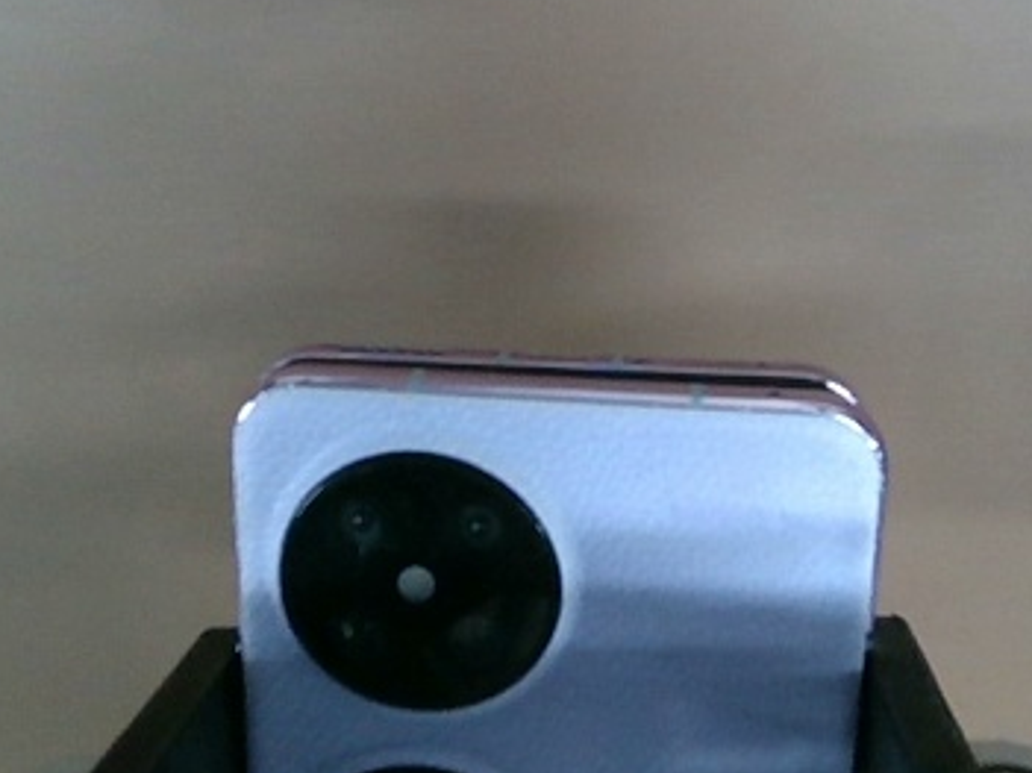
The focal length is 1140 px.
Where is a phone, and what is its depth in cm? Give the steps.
Position in the image: (554, 601)
Endpoints: (242, 645), (865, 645)
Apparent span = 865 − 242 = 623 px
Physical span ≈ 7.0 cm
Distance = focal length × physical span ÷ apparent span = 1140 × 7.0 ÷ 623 = 12.8 cm
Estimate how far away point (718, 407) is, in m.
0.12
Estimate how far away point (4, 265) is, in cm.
25.8
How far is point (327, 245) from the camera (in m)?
0.25
